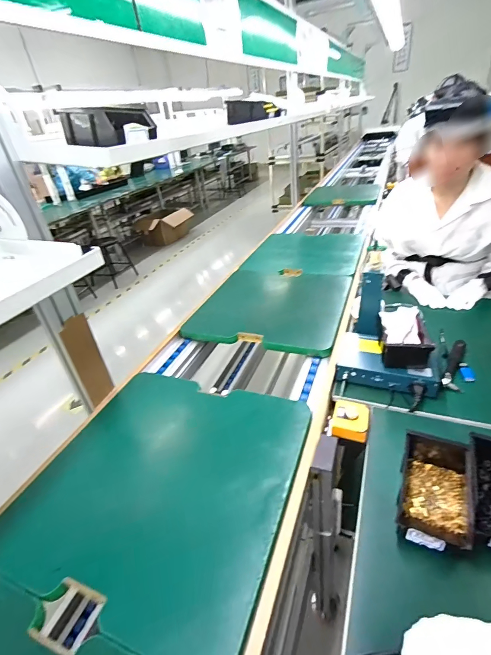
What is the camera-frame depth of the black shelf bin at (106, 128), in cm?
65.0
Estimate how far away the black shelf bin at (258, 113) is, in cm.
125.0
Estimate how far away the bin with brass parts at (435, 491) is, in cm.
59.8
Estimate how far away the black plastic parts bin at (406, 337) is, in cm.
85.6
